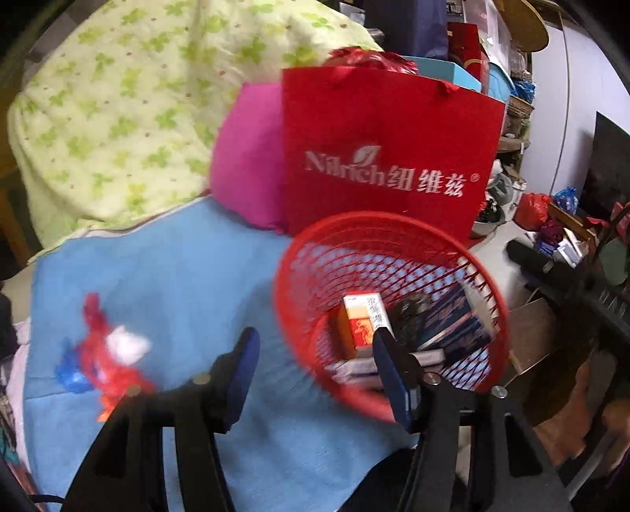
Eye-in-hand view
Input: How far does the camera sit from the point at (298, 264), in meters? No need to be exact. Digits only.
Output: 0.24
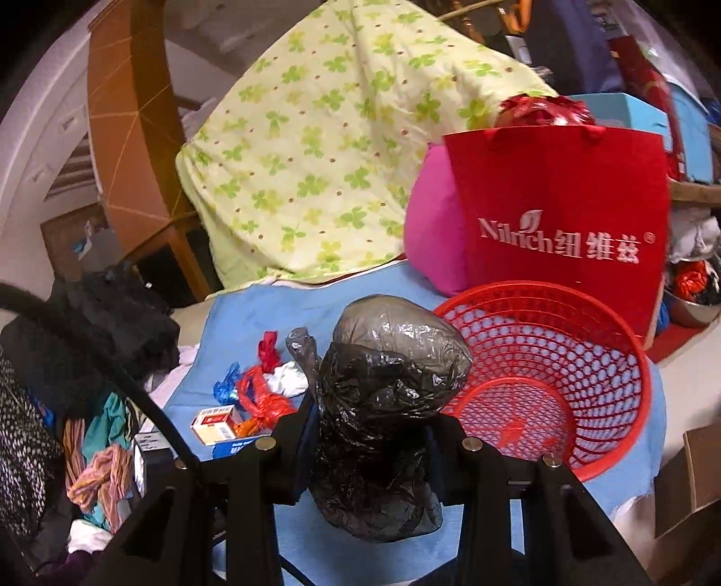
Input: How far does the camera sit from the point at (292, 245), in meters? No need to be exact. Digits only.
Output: 1.01
